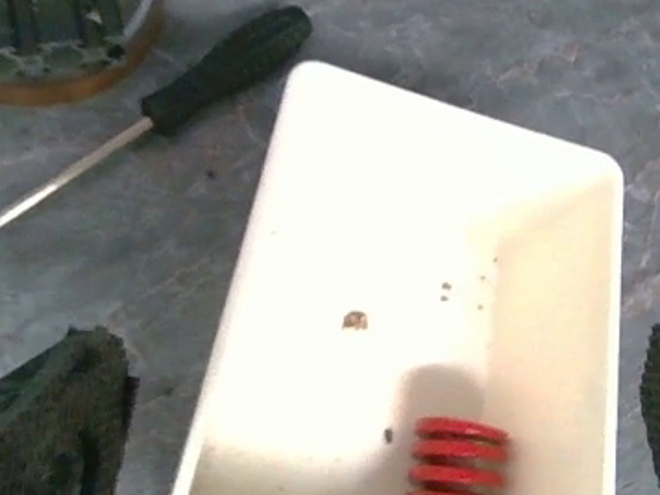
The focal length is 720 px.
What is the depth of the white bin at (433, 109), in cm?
19.9
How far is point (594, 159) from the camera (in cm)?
22.7
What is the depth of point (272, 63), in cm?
28.3
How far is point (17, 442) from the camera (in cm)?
6.3
